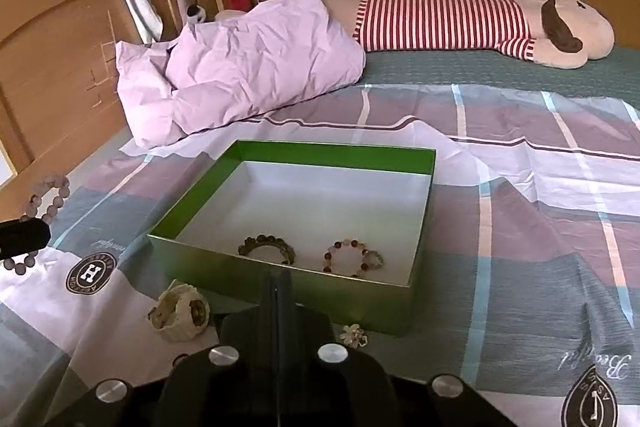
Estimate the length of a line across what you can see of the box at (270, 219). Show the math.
True span ≈ 28.8 cm
Edges: (174, 205), (422, 243)
Span in pixels = √((422 - 174)² + (243 - 205)²) = 251 px
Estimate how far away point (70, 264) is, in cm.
47.3
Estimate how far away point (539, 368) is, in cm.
22.3
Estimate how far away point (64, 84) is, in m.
0.65
